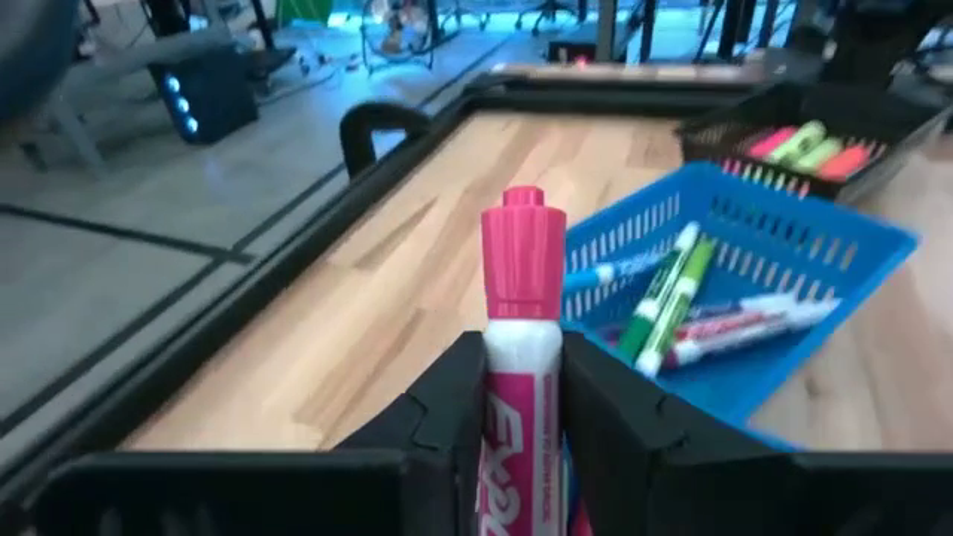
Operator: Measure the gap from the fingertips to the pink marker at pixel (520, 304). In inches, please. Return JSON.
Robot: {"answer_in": 0.8}
